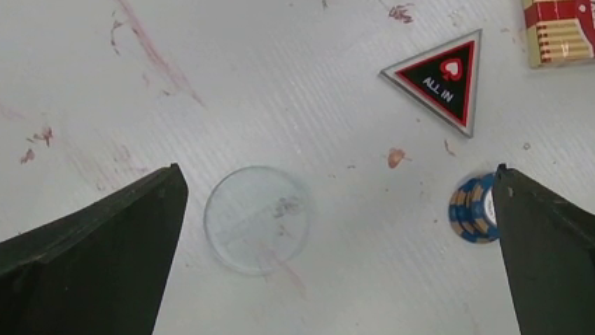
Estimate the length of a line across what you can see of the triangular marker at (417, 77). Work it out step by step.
True size ≈ 5.9 cm
Edge pixels: (384, 75), (476, 83)
Size in the image = √((476 - 384)² + (83 - 75)²) = 92 px
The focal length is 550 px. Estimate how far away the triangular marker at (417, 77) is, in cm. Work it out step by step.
Distance = focal length × true size / size in the image = 550 × 5.9 / 92 = 35.3 cm
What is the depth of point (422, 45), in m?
0.353
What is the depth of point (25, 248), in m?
0.090
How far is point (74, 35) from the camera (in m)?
0.331
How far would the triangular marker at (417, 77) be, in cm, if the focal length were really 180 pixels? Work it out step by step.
Distance = focal length × true size / size in the image = 180 × 5.9 / 92 = 11.5 cm
